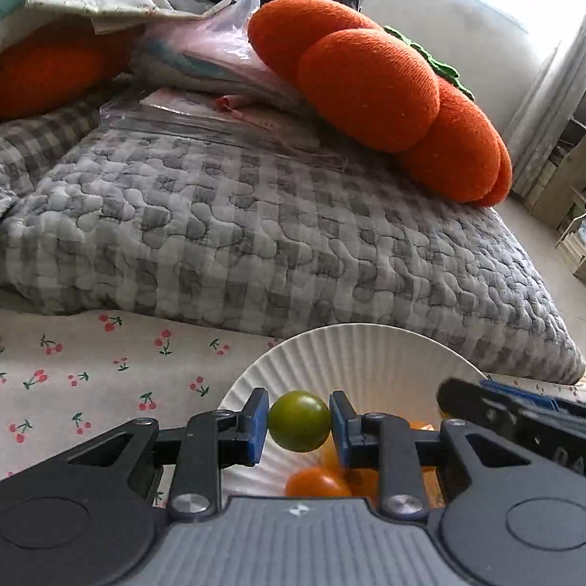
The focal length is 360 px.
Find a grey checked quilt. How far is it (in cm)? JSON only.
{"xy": [167, 227], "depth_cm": 21.8}
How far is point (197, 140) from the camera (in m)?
0.285
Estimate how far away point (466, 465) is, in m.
0.069
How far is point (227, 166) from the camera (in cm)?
26.6
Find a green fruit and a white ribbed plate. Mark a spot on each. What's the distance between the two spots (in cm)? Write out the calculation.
Green fruit: at (299, 418), depth: about 13.8 cm
White ribbed plate: at (388, 369), depth: about 22.9 cm
Offset in the image plane: about 5.9 cm
Depth offset = 22.9 - 13.8 = 9.1 cm
Total distance = sqrt(offset in the image plane^2 + depth offset^2) = sqrt(5.9^2 + 9.1^2) = 10.8 cm
